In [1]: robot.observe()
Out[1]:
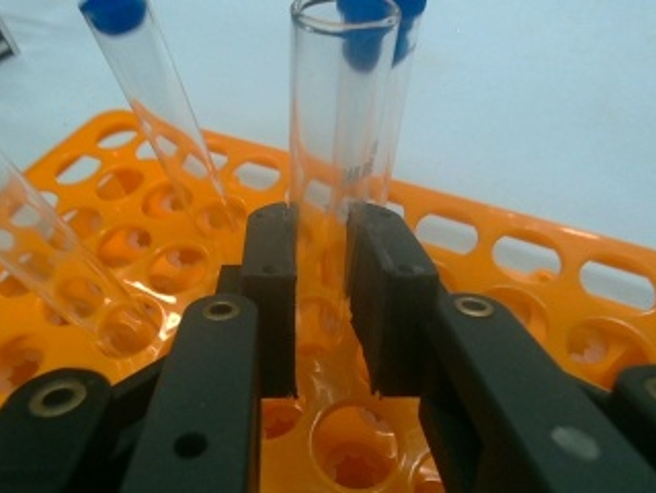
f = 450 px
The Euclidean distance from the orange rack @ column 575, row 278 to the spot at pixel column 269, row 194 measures 9.3 centimeters.
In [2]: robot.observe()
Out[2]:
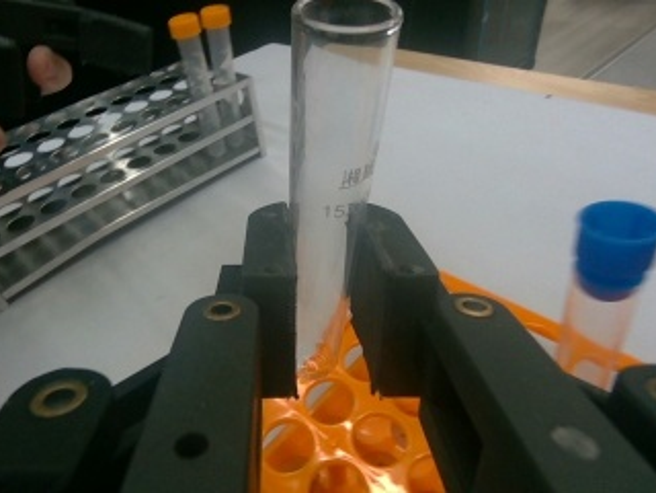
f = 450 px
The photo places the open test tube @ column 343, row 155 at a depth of 6.5 centimeters.
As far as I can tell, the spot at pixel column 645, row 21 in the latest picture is 256.6 centimeters from the camera.
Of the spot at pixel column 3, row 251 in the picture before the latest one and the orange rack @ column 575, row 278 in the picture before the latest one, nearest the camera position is the spot at pixel column 3, row 251 in the picture before the latest one.
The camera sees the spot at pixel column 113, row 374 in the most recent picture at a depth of 23.7 centimeters.
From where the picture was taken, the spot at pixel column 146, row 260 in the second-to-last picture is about 13.2 centimeters away.
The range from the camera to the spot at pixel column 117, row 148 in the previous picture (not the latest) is 16.8 centimeters.
